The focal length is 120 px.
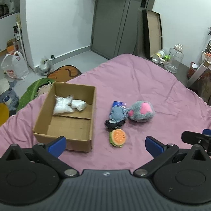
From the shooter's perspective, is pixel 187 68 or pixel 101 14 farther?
pixel 101 14

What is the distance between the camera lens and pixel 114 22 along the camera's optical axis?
118.4 cm

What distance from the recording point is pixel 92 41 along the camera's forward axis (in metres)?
1.564

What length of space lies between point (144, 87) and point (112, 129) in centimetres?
27.9

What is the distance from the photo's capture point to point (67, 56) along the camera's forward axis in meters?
1.425

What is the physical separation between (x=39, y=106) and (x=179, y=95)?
65.9 cm

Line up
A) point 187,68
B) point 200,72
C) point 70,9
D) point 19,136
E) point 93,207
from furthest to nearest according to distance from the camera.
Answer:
point 70,9 > point 187,68 > point 200,72 > point 19,136 > point 93,207

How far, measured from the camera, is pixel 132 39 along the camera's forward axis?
1.173 m

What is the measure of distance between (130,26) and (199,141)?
1.336 meters

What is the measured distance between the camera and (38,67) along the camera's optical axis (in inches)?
46.00

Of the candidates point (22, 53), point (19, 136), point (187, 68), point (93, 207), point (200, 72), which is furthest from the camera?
point (22, 53)

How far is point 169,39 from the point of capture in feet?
2.987

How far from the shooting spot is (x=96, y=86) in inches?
20.46

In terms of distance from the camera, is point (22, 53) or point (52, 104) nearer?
point (52, 104)

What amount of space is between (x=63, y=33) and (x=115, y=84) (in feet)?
3.619

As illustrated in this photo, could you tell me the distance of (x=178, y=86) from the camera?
1.937 feet

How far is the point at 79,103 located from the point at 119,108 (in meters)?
0.134

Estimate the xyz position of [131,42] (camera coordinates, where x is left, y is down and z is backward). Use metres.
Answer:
(-0.288, -0.709, -1.205)

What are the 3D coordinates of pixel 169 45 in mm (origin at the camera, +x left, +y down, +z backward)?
(-616, -582, -940)

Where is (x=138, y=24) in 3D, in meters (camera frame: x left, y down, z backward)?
(-0.232, -0.568, -0.690)

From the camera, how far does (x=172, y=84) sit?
1.971 feet

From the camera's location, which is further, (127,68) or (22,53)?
(22,53)

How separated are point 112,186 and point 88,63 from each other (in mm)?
1517
